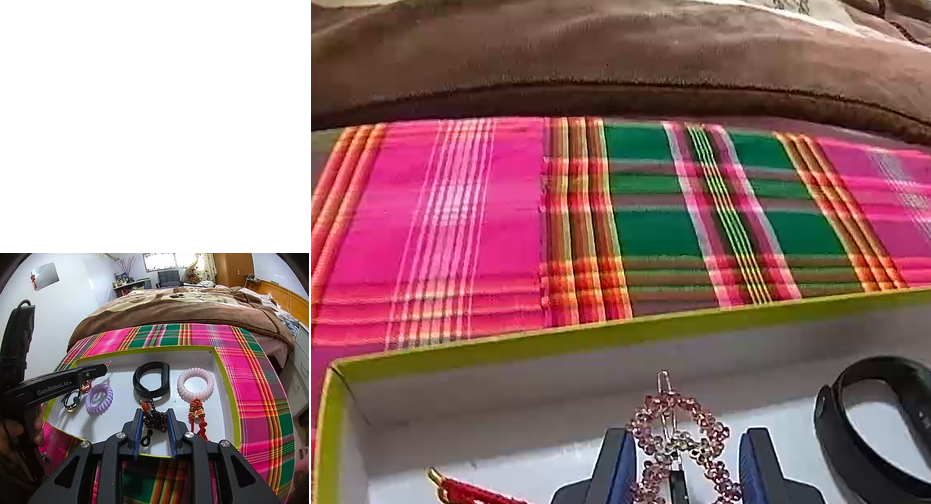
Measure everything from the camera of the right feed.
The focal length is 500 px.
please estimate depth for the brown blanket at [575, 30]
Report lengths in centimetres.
57.2 cm
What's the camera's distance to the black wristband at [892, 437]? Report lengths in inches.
6.2 in
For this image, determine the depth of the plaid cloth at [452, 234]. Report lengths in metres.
0.213 m
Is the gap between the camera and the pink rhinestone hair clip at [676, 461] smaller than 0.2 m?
yes
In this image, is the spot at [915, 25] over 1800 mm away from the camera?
no
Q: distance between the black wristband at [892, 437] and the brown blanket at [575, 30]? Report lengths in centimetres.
56.1 cm
